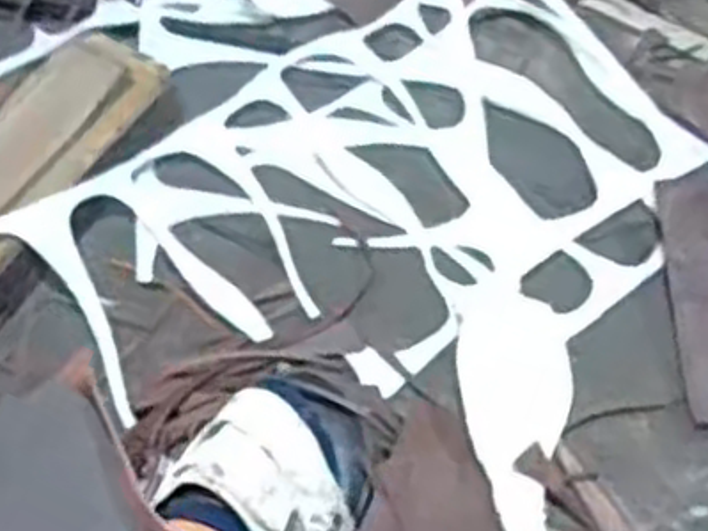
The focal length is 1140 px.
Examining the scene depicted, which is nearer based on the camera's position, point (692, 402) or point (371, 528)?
point (371, 528)

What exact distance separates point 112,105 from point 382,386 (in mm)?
265

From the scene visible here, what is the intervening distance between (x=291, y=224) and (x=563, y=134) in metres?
0.209

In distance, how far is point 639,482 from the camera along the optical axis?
690 millimetres

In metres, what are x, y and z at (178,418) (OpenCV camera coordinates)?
(-0.104, 0.090, 0.669)

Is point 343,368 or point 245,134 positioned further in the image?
point 245,134

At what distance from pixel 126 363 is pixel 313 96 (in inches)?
9.90

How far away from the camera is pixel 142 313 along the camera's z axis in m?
0.738

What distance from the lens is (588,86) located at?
86.0 cm

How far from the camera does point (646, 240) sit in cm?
78.1

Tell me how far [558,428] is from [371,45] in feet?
1.108

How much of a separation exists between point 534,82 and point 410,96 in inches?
3.73

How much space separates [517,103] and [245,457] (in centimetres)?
37.9

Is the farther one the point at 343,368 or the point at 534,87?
the point at 534,87

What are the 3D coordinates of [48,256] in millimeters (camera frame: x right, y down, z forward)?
(-197, -6, 718)

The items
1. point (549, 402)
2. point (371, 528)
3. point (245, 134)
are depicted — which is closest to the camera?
point (371, 528)

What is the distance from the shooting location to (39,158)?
73.7 cm

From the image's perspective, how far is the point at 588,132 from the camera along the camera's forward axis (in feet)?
2.728

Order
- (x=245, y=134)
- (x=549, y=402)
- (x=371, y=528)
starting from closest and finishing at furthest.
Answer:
(x=371, y=528), (x=549, y=402), (x=245, y=134)

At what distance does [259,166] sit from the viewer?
79.9 cm

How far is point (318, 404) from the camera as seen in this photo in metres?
0.668

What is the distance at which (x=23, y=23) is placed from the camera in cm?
86.1

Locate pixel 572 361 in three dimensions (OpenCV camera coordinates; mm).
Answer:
(134, 59, 728)
